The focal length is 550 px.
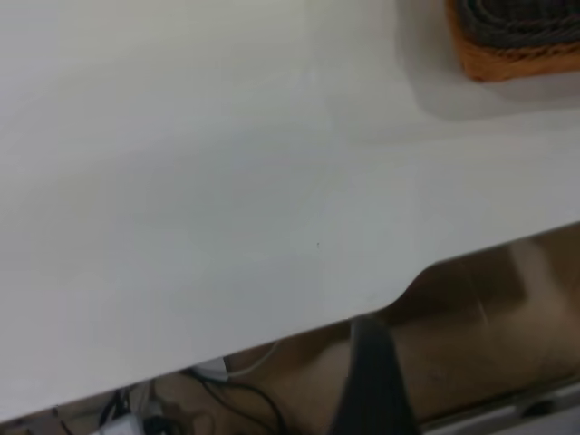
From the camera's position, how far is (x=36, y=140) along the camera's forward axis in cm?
50.9

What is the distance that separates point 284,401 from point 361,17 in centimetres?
92.0

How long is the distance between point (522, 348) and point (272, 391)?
1.851 feet

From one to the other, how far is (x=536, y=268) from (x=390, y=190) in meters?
0.923

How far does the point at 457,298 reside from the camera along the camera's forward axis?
4.152 ft

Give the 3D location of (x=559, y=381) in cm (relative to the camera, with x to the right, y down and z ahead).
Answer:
(57.8, 34.6, 123.2)

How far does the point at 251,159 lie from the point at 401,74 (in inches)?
6.33

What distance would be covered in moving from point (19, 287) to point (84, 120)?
16.0 centimetres

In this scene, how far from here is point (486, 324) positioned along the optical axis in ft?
4.120

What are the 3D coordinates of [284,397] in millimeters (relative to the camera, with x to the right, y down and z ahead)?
(-27, 384, 1233)

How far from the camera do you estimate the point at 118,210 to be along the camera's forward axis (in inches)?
19.38

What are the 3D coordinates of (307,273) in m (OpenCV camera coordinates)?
(0.010, 0.042, 0.475)

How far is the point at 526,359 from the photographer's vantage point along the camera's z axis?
48.94 inches

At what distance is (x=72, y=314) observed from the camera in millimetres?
471

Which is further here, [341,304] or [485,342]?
[485,342]

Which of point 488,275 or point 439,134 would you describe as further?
point 488,275

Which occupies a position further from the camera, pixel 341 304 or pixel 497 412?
pixel 497 412

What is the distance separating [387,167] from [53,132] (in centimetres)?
30.4

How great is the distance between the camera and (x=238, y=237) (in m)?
0.484

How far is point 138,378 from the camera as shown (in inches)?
18.00

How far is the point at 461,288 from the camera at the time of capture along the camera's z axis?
127.0 cm
